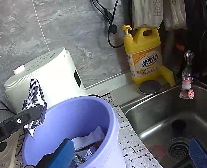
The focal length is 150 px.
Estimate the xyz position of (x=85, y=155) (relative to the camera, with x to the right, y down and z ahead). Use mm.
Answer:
(-43, 146, 277)

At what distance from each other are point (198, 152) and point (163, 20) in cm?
53.6

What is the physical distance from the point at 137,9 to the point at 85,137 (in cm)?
43.9

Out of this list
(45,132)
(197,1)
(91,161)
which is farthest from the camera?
(197,1)

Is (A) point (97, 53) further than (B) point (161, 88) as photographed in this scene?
Yes

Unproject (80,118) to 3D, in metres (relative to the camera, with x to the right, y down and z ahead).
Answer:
(-0.055, 0.078, 0.331)

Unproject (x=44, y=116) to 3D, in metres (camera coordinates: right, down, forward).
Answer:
(-0.095, 0.049, 0.217)

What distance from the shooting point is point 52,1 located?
17.23 inches

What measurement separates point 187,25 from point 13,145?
839 millimetres

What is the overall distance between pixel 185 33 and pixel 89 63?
405mm

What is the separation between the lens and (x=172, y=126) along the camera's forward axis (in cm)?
50.5

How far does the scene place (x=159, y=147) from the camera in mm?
473

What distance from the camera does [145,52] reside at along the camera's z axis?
515 mm

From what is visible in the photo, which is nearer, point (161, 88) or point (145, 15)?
point (145, 15)

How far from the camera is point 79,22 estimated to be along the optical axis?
1.621ft

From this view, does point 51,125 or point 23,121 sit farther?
point 51,125

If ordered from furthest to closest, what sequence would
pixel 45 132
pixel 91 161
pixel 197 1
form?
pixel 197 1 > pixel 45 132 > pixel 91 161

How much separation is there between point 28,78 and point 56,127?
12.8cm

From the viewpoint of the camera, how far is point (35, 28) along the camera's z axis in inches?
18.05

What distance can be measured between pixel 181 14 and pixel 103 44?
12.87 inches

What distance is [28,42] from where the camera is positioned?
0.471 meters

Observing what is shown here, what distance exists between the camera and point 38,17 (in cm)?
44.7

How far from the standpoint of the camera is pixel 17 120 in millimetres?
164
